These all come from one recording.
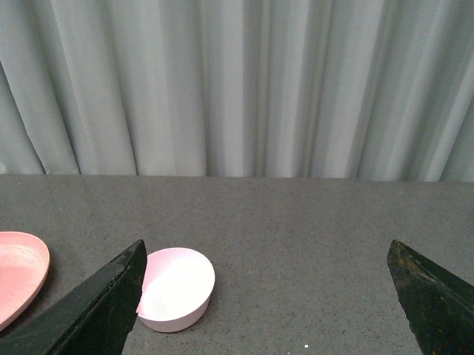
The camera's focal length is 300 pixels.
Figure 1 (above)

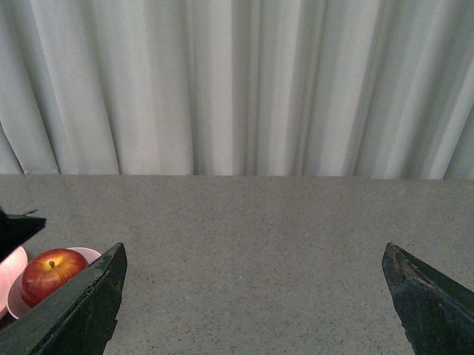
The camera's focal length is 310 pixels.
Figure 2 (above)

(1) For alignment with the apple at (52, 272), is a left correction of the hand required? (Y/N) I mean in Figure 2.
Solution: Y
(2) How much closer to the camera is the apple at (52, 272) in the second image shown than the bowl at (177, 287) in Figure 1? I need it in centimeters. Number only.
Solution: 7.7
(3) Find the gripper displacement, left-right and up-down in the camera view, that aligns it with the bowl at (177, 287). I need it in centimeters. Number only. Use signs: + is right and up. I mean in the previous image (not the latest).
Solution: [-10.0, -29.0]
